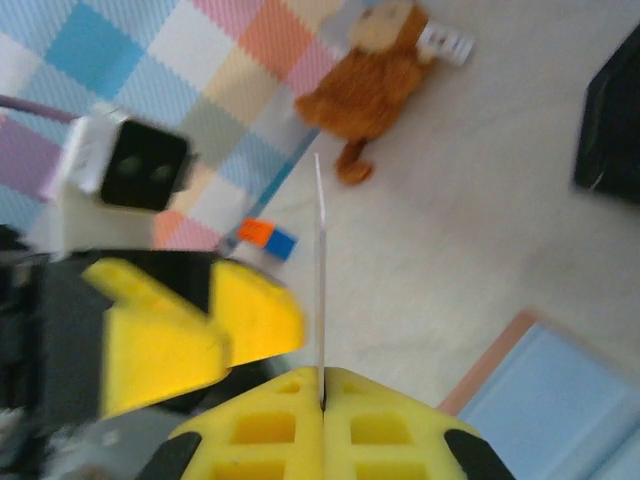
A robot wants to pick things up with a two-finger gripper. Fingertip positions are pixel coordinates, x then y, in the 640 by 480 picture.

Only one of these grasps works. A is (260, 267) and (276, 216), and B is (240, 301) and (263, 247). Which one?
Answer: A

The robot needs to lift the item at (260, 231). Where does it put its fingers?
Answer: [[258, 257], [278, 221]]

